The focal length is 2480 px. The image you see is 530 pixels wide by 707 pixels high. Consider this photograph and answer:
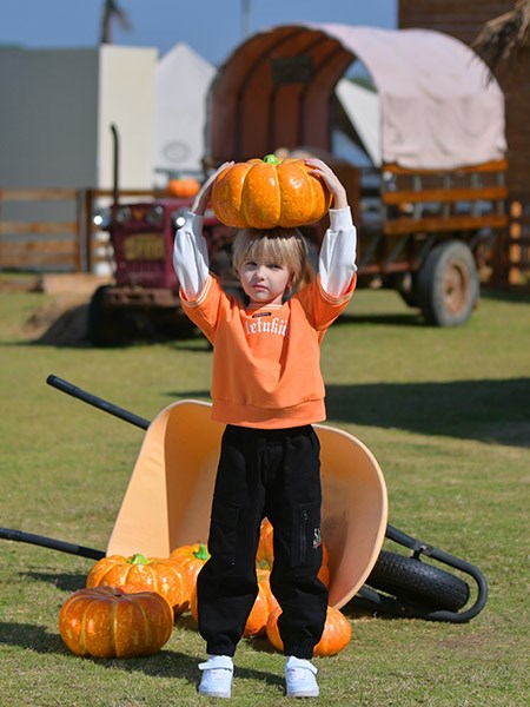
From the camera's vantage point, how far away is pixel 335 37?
29.9 m

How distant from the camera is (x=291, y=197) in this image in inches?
300

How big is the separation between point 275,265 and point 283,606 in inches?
41.5

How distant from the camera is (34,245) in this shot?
4072 cm

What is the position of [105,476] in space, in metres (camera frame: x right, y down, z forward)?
(-0.91, 0.70, 14.19)

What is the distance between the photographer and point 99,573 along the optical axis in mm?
9194

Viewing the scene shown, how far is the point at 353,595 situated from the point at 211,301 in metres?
1.54

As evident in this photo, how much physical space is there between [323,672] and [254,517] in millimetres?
617

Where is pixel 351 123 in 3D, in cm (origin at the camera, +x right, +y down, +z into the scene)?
(188, -500, 5392)

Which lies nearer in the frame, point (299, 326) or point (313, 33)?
point (299, 326)

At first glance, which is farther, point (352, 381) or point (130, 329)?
point (130, 329)

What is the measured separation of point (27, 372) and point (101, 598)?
49.7 feet

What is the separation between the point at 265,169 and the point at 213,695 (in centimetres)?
169

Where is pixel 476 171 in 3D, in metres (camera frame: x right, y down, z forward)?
(2.64, -2.28, 31.06)

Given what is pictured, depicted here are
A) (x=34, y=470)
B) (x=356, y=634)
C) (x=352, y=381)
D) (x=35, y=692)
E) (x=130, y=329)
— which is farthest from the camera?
(x=130, y=329)

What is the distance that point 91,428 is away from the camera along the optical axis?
17501 mm

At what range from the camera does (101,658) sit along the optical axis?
26.7 ft

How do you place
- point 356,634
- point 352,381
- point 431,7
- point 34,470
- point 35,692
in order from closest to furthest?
point 35,692 < point 356,634 < point 34,470 < point 352,381 < point 431,7

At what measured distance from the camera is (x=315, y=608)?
766cm

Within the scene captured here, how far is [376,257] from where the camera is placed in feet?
96.3

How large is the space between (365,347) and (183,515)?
16724mm

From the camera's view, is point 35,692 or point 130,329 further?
point 130,329

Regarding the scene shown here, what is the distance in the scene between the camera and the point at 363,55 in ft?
96.2
